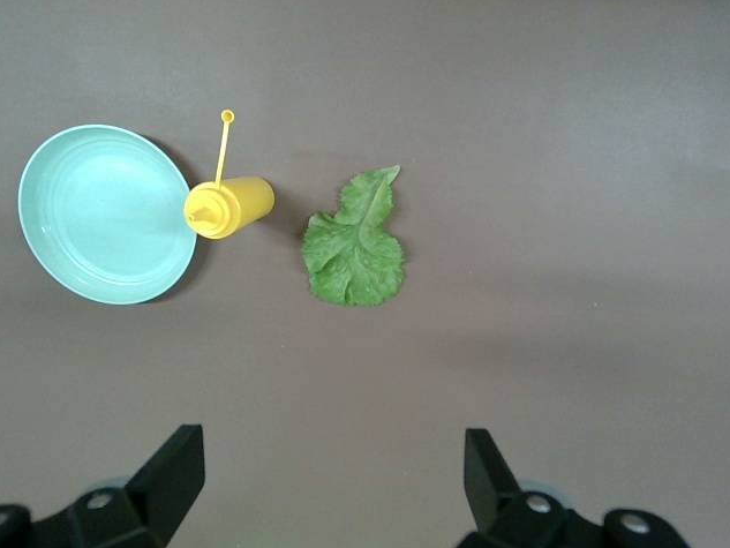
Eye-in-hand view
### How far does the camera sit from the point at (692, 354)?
543 mm.

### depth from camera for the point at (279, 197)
509 mm.

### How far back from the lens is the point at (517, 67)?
469 mm.

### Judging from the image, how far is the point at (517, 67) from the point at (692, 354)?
407 mm.

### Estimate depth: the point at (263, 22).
465 mm.

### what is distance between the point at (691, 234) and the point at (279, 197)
475 mm.

